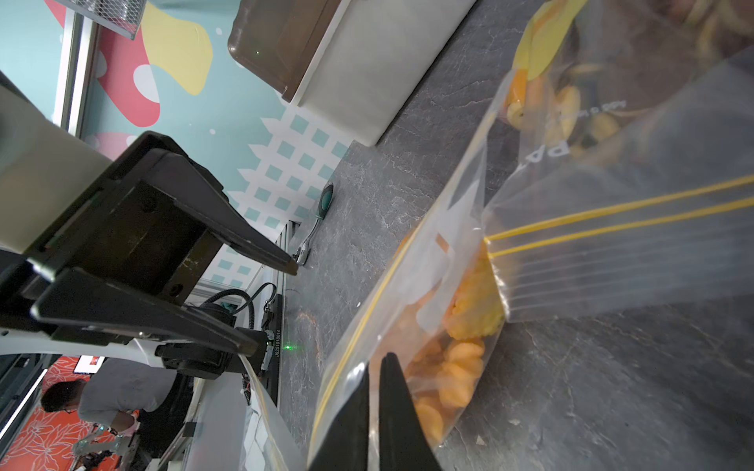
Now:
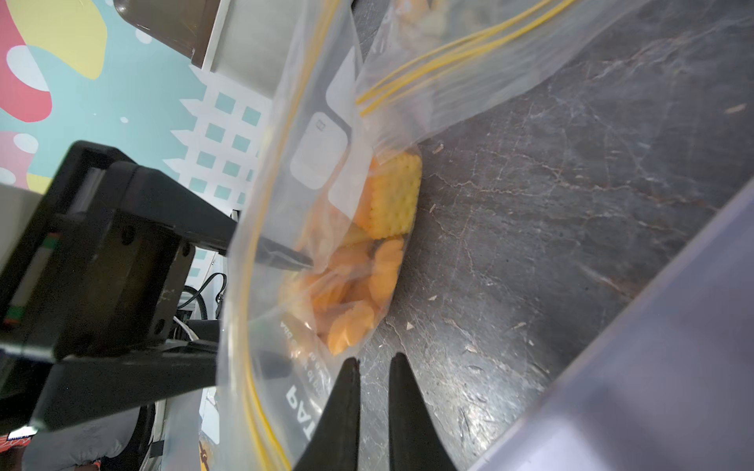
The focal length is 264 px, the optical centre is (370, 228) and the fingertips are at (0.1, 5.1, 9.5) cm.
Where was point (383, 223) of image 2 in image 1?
[465, 323]
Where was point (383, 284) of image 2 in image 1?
[457, 395]
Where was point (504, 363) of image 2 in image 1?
out of view
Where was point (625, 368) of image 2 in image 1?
out of view
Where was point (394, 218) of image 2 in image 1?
[478, 321]
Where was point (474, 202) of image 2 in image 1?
[582, 330]
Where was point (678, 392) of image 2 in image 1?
out of view
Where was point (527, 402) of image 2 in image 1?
out of view
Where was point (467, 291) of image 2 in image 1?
[564, 436]
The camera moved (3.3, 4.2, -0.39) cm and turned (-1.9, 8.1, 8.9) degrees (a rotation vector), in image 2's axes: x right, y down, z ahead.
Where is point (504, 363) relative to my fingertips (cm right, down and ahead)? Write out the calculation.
Match in image 1: out of view, so can't triangulate
Estimated depth ≈ 12.3 cm
Right of the camera ≈ 6.2 cm
Down from the camera ≈ 5.9 cm
From the fingertips = (right, down, depth) − fingertips = (6.2, 5.9, 12.3) − (0.1, 5.1, 9.5) = (6.1, 0.8, 2.8) cm
If I closed now, would that point be between the fingertips? no
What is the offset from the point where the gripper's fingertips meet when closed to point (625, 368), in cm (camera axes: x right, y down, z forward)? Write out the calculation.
Match in image 1: out of view, so can't triangulate
Estimated depth ≈ 9.1 cm
Right of the camera ≈ 8.9 cm
Down from the camera ≈ 4.6 cm
From the fingertips = (right, down, depth) − fingertips = (8.9, 4.6, 9.1) − (0.1, 5.1, 9.5) = (8.8, -0.5, -0.4) cm
If I closed now, would that point be between the fingertips? no
